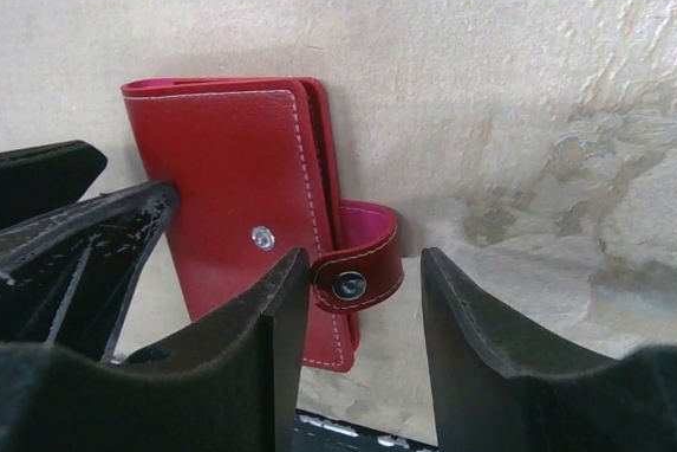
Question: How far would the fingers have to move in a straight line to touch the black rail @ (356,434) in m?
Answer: approx 0.110 m

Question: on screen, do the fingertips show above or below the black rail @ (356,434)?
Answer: above

